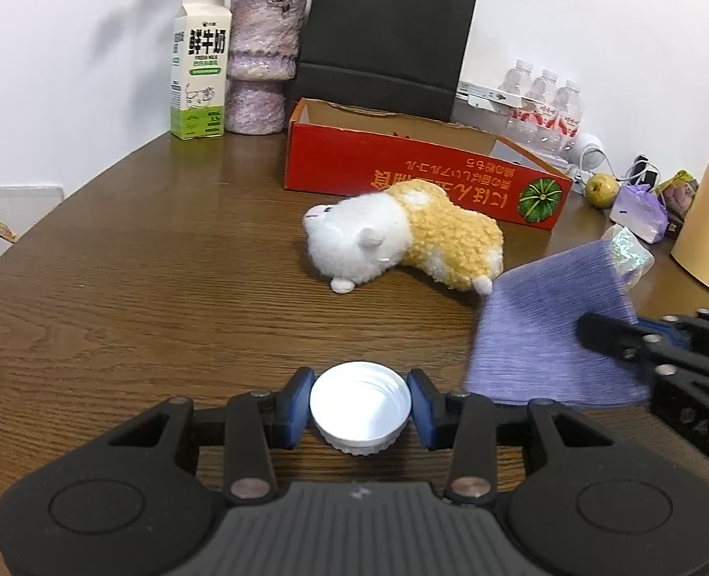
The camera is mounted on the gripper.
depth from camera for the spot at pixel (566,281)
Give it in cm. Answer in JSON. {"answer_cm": 18}
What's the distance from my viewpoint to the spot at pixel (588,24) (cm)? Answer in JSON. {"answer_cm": 53}
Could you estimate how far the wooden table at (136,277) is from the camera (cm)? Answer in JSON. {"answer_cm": 21}
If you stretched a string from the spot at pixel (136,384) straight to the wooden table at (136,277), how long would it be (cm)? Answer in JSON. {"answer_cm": 9}
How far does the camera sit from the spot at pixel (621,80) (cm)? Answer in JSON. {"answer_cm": 59}
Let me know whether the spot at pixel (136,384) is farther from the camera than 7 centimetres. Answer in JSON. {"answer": true}
